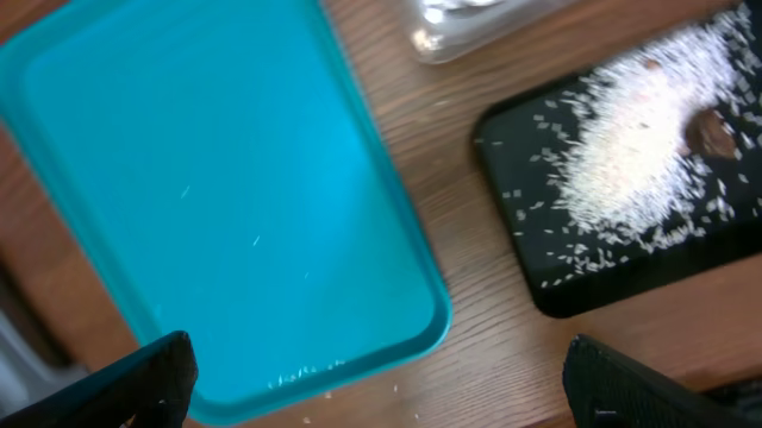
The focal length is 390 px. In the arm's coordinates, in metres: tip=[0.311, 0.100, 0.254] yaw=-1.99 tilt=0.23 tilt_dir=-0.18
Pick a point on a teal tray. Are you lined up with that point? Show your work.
Teal tray: pixel (183, 111)
Where the gripper would land: (395, 193)
Gap right in the picture ≈ -0.194 m
Gap up in the picture ≈ 0.071 m
Picture right, in the arm's axes = (cos(yaw), sin(yaw)) = (cos(-1.99), sin(-1.99)) = (-0.407, -0.913)
Picture up, in the arm's axes = (-sin(yaw), cos(yaw)) = (0.913, -0.407)
Move = gap right × picture right + gap up × picture up = -0.194 × (-0.407, -0.913) + 0.071 × (0.913, -0.407) = (0.144, 0.148) m
New position = tip + move = (0.311, 0.100) + (0.144, 0.148) = (0.455, 0.248) m
Length of the move = √(0.144² + 0.148²) = 0.206 m
Lined up (within 0.02 m)? 0.206 ≥ 0.02, so no
